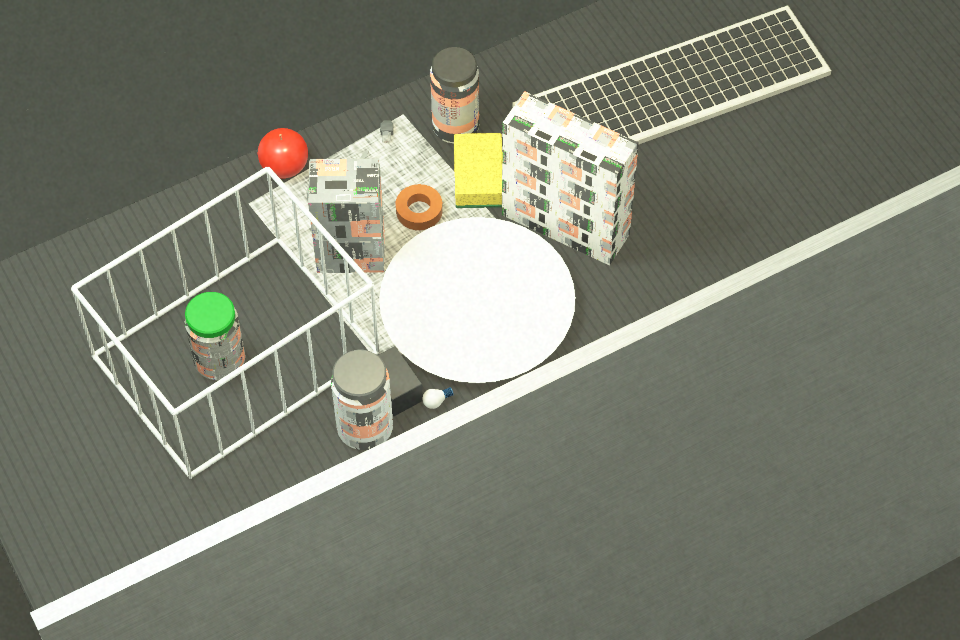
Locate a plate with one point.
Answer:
[477,300]

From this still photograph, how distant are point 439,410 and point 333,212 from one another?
0.943ft

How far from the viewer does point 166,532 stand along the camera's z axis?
8.741 feet

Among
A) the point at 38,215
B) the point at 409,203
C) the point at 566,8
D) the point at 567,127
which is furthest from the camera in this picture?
the point at 566,8

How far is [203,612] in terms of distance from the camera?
2.13 m

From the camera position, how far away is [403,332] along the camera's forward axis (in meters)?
2.80

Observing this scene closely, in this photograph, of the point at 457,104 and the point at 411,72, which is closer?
the point at 457,104

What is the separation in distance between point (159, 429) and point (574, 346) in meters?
0.55

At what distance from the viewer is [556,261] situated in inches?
112.14

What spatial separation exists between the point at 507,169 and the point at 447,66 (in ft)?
0.56

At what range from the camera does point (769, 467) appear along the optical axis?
2.60 meters

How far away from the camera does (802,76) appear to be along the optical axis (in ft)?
9.90

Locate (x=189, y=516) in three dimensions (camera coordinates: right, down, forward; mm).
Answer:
(-362, 245, 2676)

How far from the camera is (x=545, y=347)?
9.123 ft

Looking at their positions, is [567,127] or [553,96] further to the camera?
[553,96]

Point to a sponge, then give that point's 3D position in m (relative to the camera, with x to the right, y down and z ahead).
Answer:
(478, 170), at (-0.002, -0.202, 2.907)

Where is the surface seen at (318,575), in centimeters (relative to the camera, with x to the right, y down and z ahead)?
(-16.5, 26.2, 219.8)

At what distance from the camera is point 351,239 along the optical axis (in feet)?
9.17

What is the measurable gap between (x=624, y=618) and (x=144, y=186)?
4.393 ft
